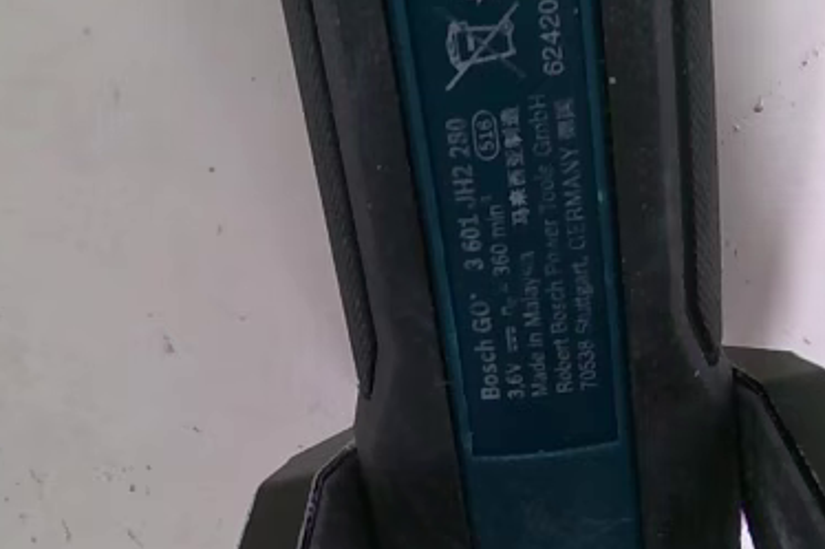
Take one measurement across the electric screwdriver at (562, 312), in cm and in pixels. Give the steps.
Physical size ≈ 3.2 cm
Opposite edges: (348, 325), (718, 304)
Size in pixels = √((718 - 348)² + (325 - 304)²) = 371 px
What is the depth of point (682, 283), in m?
0.071
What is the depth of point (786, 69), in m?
0.093
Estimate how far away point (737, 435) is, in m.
0.084
